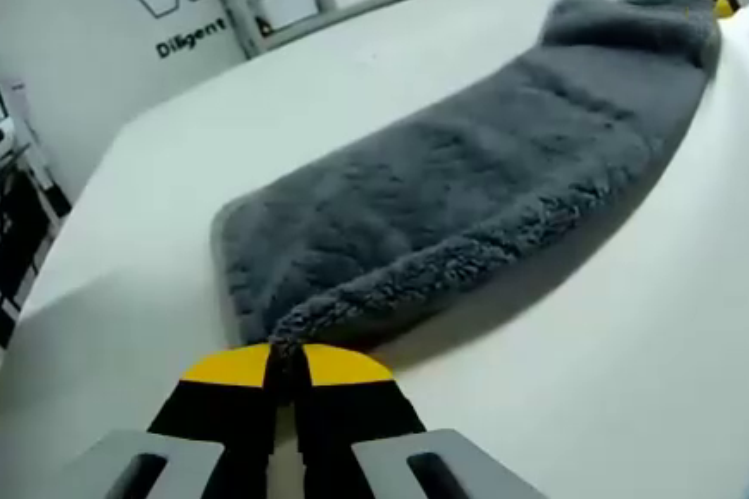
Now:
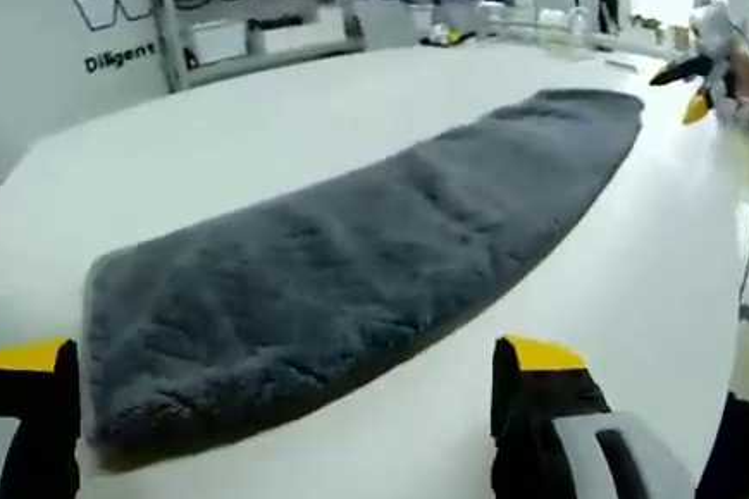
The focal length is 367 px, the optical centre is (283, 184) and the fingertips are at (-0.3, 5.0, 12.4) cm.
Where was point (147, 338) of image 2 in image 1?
[308, 272]
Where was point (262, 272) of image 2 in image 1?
[420, 186]
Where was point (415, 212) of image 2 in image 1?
[551, 109]
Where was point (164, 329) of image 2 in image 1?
[328, 257]
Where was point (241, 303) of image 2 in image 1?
[411, 219]
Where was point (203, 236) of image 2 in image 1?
[342, 163]
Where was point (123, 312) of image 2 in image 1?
[267, 253]
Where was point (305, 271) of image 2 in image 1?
[469, 174]
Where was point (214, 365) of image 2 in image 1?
[387, 266]
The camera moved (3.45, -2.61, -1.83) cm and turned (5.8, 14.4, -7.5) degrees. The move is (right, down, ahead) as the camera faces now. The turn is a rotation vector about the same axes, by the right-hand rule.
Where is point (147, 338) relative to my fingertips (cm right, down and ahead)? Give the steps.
Same point in image 1: (308, 272)
Lens distortion: too large to triangulate
Depth by eye ≈ 16.2 cm
Right of the camera ≈ -6.8 cm
Down from the camera ≈ 7.7 cm
Offset = (right, down, depth) - fingertips = (-6.8, 7.7, 16.2) - (-0.3, 5.0, 12.4) = (-6.5, 2.7, 3.8) cm
Is that point where the fingertips would close? no
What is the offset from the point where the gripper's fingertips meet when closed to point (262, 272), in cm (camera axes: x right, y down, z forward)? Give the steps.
Same point in image 1: (420, 186)
Lens distortion: too large to triangulate
Depth by eye ≈ 21.1 cm
Right of the camera = (x - centre x) * depth / focal length = (262 - 283) * 21.1 / 367 = -1.2 cm
Down from the camera = (y - centre y) * depth / focal length = (272 - 184) * 21.1 / 367 = 5.1 cm
Offset = (right, down, depth) - fingertips = (-1.2, 5.1, 21.1) - (-0.3, 5.0, 12.4) = (-0.9, 0.1, 8.7) cm
Is that point where the fingertips would close? no
